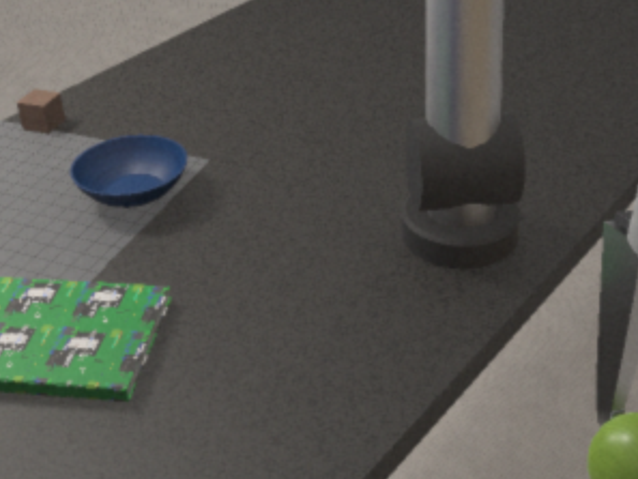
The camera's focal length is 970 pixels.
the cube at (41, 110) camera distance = 1219 millimeters
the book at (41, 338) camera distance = 885 millimeters
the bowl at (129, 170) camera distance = 1140 millimeters
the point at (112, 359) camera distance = 858 millimeters
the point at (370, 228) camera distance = 1036 millimeters
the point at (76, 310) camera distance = 916 millimeters
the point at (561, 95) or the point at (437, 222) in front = the point at (437, 222)
